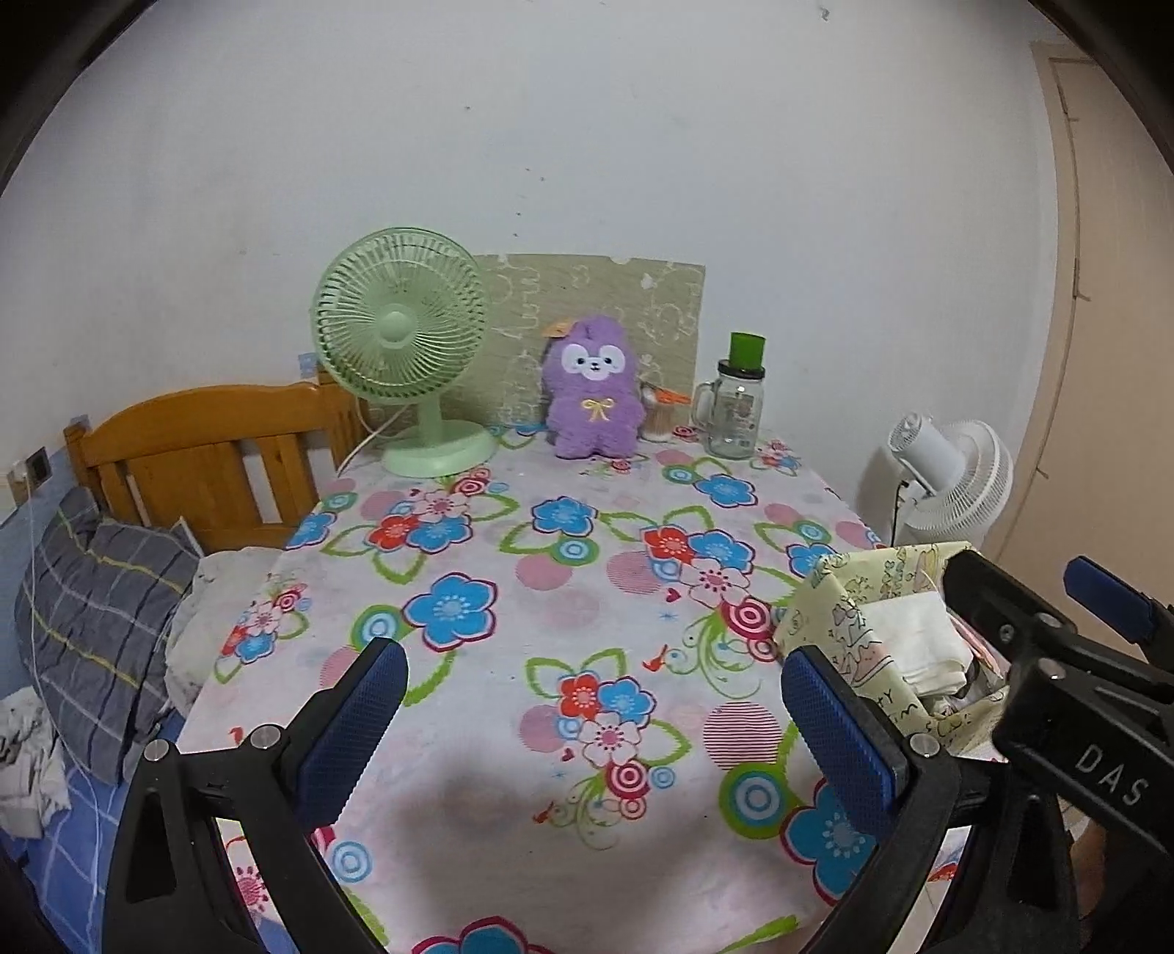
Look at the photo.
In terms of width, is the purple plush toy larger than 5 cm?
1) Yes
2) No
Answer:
1
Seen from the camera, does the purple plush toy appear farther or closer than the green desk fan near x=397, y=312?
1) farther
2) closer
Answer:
1
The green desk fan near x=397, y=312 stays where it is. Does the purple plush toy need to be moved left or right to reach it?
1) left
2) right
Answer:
1
